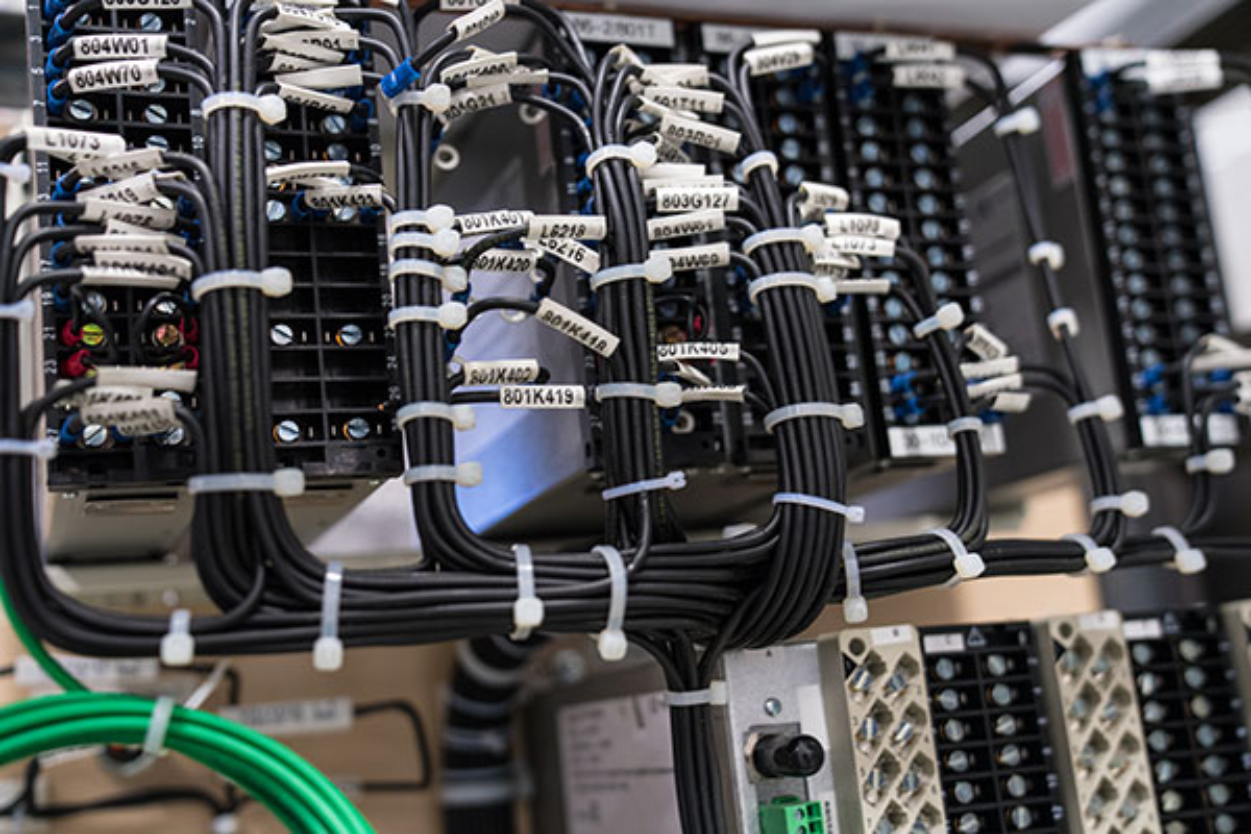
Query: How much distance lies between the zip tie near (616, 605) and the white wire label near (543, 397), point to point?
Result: about 0.051 m
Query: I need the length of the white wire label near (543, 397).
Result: about 0.019 m
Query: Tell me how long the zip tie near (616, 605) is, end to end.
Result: about 0.025 m
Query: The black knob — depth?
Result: about 0.415 m
